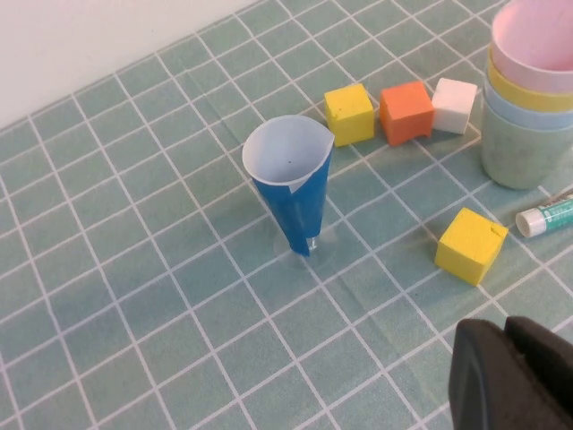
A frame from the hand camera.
What is the position of the light blue cup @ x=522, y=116 in millimeters, measured from the camera along the axes x forward, y left, z up? -> (364, -155, 70)
